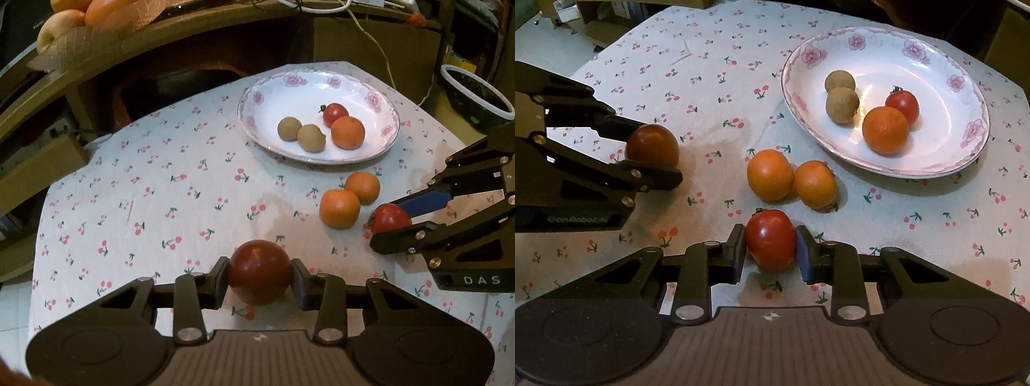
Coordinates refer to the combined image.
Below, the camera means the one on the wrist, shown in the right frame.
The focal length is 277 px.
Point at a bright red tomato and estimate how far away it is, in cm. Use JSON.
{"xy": [771, 239], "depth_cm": 12.7}
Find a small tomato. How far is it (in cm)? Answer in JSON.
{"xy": [902, 105], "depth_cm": 19.4}
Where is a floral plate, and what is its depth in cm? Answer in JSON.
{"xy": [953, 159], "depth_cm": 16.7}
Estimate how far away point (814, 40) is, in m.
0.241
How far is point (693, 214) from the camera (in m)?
0.186
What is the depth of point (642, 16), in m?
0.615
